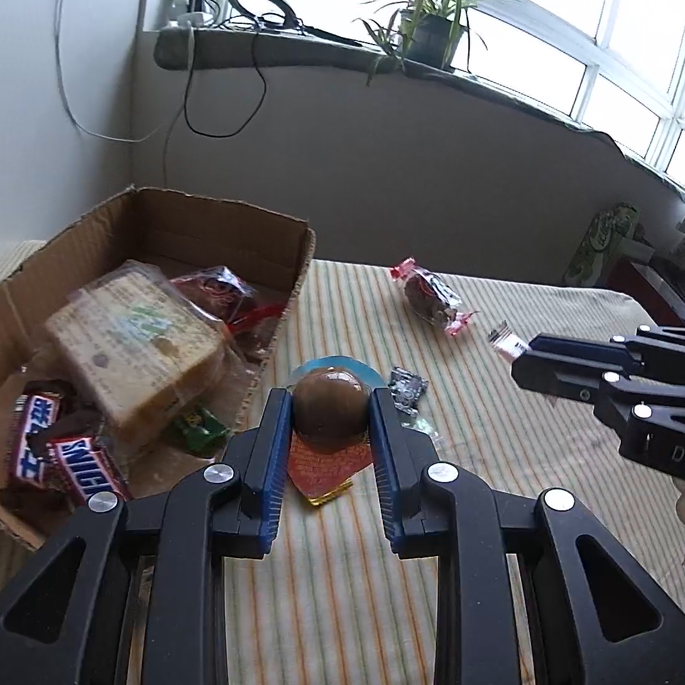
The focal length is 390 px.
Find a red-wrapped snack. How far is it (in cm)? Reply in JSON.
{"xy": [433, 300], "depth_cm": 31.7}
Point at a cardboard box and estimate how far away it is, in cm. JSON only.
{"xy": [234, 229], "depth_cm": 29.9}
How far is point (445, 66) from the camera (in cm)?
62.0
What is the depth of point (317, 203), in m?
0.741
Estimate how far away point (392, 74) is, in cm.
59.9
